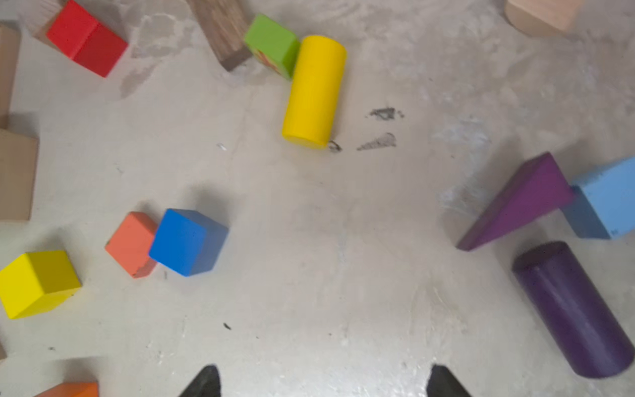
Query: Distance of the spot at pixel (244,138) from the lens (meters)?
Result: 0.24 meters
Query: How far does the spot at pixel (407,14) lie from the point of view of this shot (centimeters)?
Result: 22 centimeters
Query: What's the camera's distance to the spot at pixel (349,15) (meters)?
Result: 0.23 meters
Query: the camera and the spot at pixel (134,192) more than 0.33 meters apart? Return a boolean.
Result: false
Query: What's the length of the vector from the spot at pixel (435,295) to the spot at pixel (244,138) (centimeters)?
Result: 16 centimeters
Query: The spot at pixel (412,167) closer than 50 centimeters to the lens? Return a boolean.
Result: true
